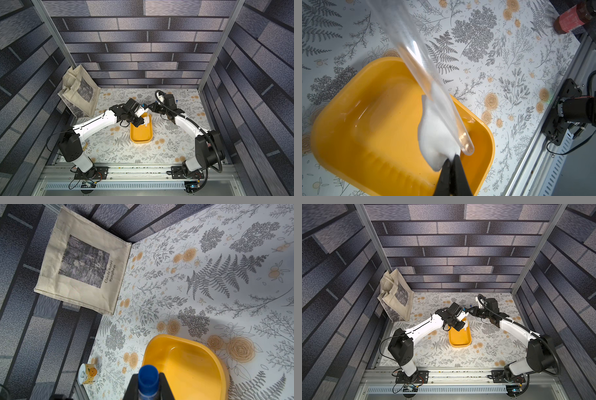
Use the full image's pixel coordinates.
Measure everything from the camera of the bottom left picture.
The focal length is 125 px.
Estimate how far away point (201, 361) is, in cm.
25.1
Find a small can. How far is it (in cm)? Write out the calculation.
Pixel: (88, 376)
Endpoints: (78, 373), (99, 374)
Apparent span = sqrt((99 - 78)^2 + (374 - 373)^2) = 21 px
Real span ≈ 8.6 cm
Distance from the camera = focal length * real span / apparent span = 125 * 8.6 / 21 = 51.2 cm
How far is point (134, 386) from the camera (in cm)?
7.8
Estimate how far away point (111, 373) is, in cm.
47.0
